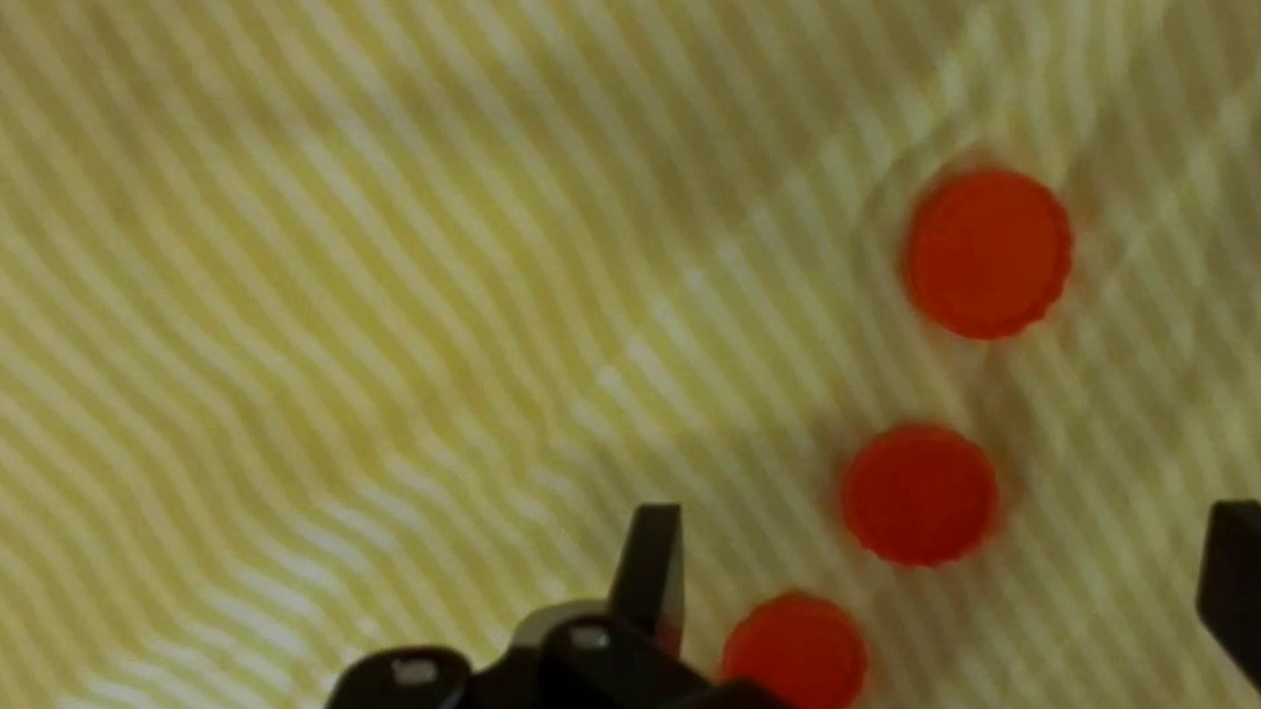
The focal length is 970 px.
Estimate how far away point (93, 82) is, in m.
0.17
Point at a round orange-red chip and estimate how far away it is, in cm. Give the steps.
Position in the image: (989, 258)
Opposite edges: (988, 170), (988, 339)
Size in the image = 339 - 170 = 169 px
Actual size ≈ 3.1 cm
Distance = focal length · actual size / size in the image = 970 · 3.1 / 169 = 17.8 cm
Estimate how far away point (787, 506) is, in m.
0.19
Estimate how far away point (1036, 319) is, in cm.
18.2
